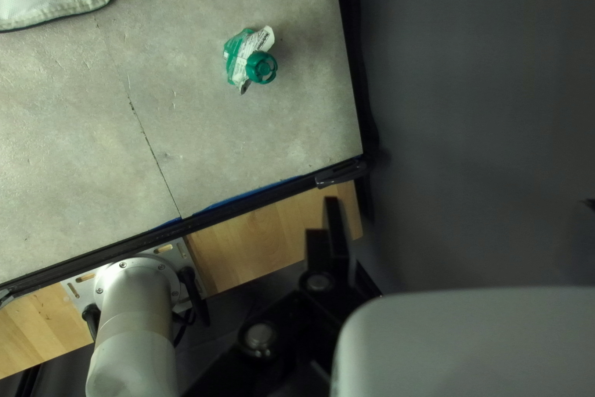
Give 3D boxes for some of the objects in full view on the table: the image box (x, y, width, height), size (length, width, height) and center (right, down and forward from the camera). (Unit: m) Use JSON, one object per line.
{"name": "green plastic bottle", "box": [224, 26, 54, 68], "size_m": [0.068, 0.031, 0.155], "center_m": [-0.060, -0.163, 0.451]}

